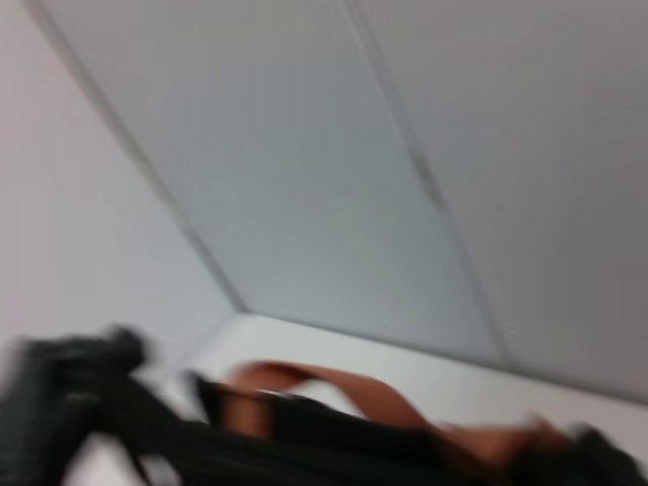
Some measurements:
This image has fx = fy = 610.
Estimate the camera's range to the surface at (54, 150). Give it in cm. 66.5 centimeters
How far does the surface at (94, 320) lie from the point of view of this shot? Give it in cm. 70.8 centimeters
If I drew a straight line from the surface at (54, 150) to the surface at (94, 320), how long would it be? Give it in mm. 195 millimeters
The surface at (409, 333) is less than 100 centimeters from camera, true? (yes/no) Yes
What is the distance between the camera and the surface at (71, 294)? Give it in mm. 688 millimeters
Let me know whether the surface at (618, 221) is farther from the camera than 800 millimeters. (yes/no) No
